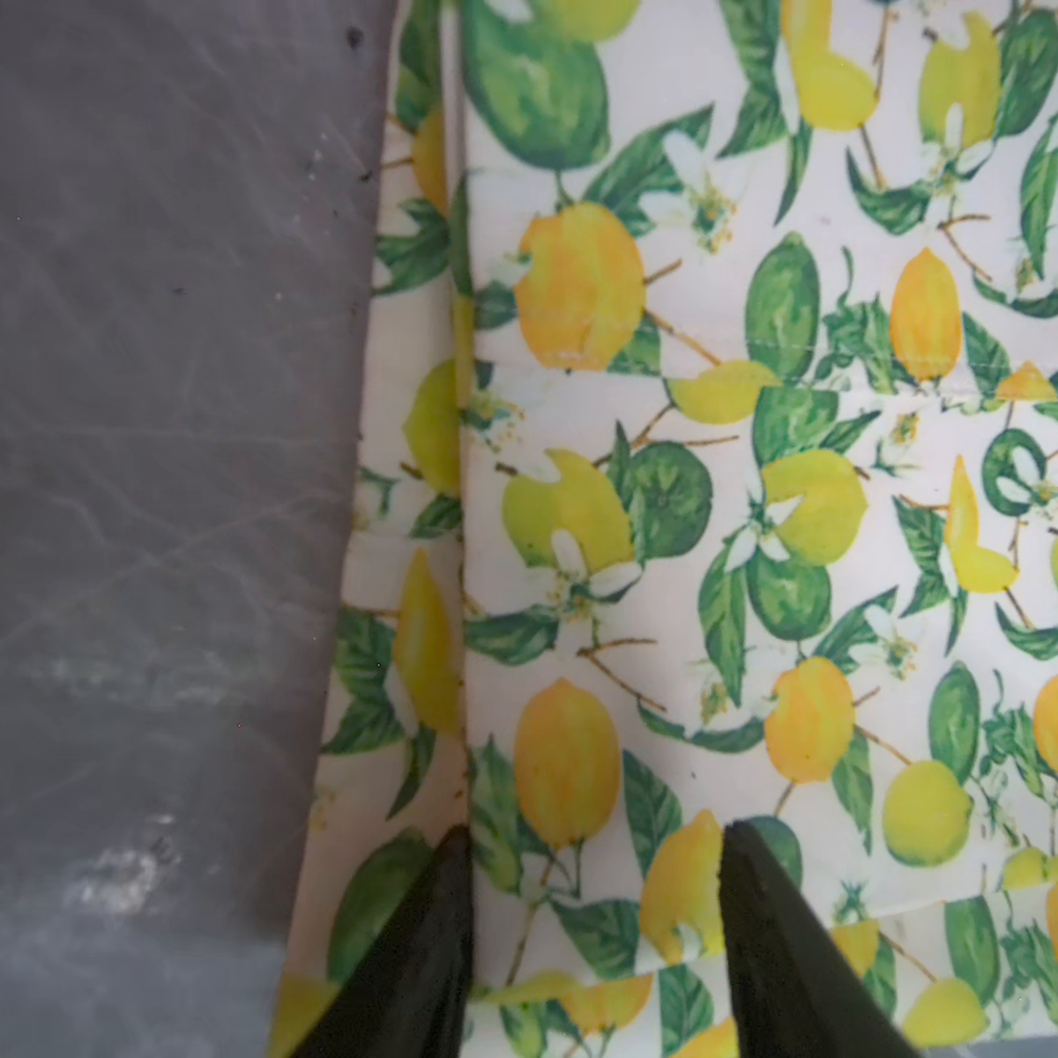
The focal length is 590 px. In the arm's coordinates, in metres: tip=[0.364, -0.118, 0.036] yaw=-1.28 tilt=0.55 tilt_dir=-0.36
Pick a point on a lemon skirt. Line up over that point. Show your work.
Lemon skirt: pixel (915, 443)
Spot straight below the gripper: (596, 835)
Gap right in the picture ~ 0.068 m
Gap up in the picture ~ 0.063 m
Picture right, in the arm's axes = (cos(yaw), sin(yaw)) = (cos(-1.28), sin(-1.28)) = (0.287, -0.958)
Picture up, in the arm's axes = (-sin(yaw), cos(yaw)) = (0.958, 0.287)
Move = gap right * picture right + gap up * picture up = 0.068 * (0.287, -0.958) + 0.063 * (0.958, 0.287) = (0.080, -0.047) m
New position = tip + move = (0.364, -0.118) + (0.080, -0.047) = (0.444, -0.165) m
Distance to move = sqrt(0.080**2 + (-0.047)**2) = 0.093 m
Already lined up (within 0.02 m)? 0.093 >= 0.02, so no
